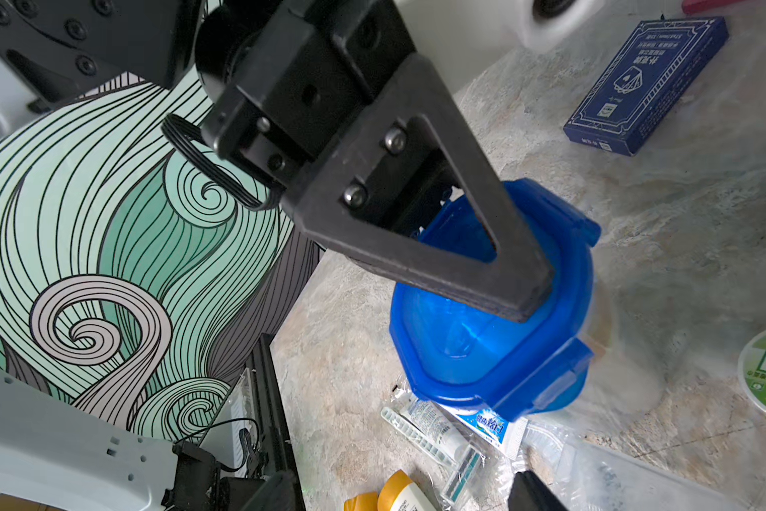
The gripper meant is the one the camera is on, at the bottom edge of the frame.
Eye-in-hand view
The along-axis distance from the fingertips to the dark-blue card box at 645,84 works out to 22.9cm.
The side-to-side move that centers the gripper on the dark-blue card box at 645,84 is 18.3cm right.
